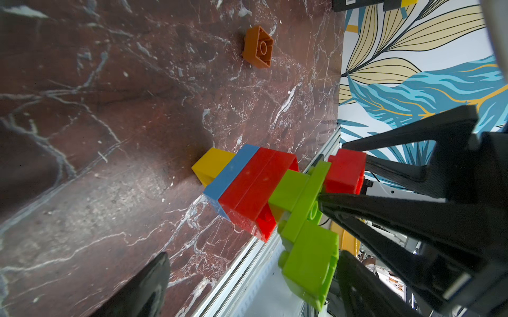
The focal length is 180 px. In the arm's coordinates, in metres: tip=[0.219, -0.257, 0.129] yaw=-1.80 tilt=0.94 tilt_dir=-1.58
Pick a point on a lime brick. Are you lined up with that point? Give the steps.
Lime brick: at (310, 263)
Where the gripper would land if it went straight down: (152, 195)
Offset right in the image ≈ 0.017 m
Offset up in the image ≈ -0.001 m
Image right, in the arm's axes = (cos(yaw), sin(yaw)) = (cos(-1.80), sin(-1.80)) = (-0.227, -0.974)
Image up, in the arm's axes = (-sin(yaw), cos(yaw)) = (0.974, -0.227)
Move = offset right × image right + offset up × image up = 0.017 × (-0.227, -0.974) + (-0.001) × (0.974, -0.227) = (-0.005, -0.016) m
Goal = tip + move = (0.219, -0.257) + (-0.005, -0.016) = (0.214, -0.273) m
Length of the move = √((-0.005)² + (-0.016)²) = 0.017 m
Lined up (within 0.02 m)? 0.017 < 0.02, so yes
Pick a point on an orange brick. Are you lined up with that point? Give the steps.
Orange brick: at (258, 46)
Where the gripper would land if it went straight down: (152, 195)
Offset right in the image ≈ 0.130 m
Offset up in the image ≈ 0.134 m
Image right, in the arm's axes = (cos(yaw), sin(yaw)) = (cos(-1.80), sin(-1.80)) = (-0.227, -0.974)
Image up, in the arm's axes = (-sin(yaw), cos(yaw)) = (0.974, -0.227)
Move = offset right × image right + offset up × image up = 0.130 × (-0.227, -0.974) + 0.134 × (0.974, -0.227) = (0.101, -0.157) m
Goal = tip + move = (0.219, -0.257) + (0.101, -0.157) = (0.320, -0.414) m
Length of the move = √(0.101² + (-0.157)²) = 0.187 m
Lined up (within 0.02 m)? 0.187 ≥ 0.02, so no
